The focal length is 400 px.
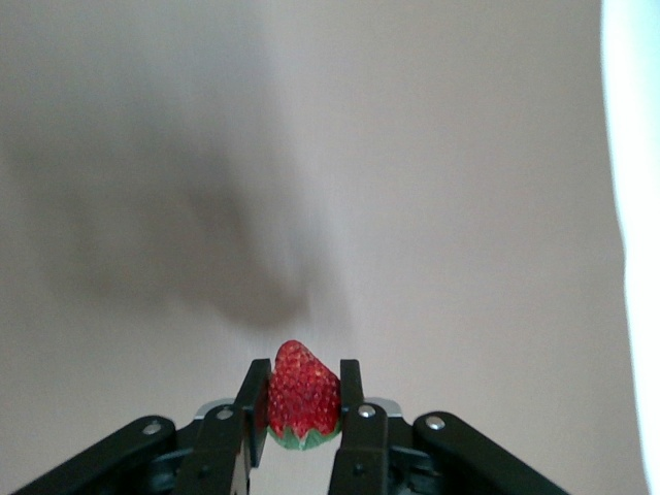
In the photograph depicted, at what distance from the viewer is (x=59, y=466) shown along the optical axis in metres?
0.100

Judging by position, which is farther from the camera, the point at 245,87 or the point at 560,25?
the point at 560,25

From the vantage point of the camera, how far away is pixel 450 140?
217 mm

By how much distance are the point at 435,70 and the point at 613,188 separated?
0.140 metres

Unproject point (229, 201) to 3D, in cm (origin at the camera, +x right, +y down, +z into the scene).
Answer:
(-5.0, -2.3, 19.3)

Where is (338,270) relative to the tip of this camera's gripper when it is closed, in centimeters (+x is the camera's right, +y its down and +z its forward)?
(1.4, -4.8, 4.6)

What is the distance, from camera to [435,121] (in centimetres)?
21.4

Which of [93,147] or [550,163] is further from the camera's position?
[550,163]

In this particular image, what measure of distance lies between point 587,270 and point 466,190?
10.0 centimetres

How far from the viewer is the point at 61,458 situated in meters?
0.189

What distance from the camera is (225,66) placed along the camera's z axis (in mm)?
186

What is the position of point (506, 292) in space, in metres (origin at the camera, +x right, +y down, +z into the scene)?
(0.103, 0.026, 0.235)

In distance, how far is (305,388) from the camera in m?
0.134

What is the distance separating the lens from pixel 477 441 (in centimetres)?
10.5

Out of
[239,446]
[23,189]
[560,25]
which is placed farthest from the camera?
[560,25]

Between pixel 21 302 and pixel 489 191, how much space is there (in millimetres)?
239

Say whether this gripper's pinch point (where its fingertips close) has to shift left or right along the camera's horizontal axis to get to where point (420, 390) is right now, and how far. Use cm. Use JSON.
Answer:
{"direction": "right", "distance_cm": 6.2}

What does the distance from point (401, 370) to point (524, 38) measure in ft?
0.660

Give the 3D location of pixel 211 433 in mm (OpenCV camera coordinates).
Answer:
(-33, 51, 109)

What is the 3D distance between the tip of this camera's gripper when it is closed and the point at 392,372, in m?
0.079

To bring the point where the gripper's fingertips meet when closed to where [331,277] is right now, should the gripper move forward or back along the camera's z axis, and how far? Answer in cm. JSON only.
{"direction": "forward", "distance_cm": 4.6}

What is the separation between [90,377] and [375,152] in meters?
0.179

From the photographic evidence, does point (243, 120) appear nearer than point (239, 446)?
No

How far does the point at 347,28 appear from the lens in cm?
19.7

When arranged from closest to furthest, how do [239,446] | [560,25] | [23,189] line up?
[239,446] < [23,189] < [560,25]

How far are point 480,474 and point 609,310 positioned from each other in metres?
0.216

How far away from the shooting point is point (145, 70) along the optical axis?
17.8cm
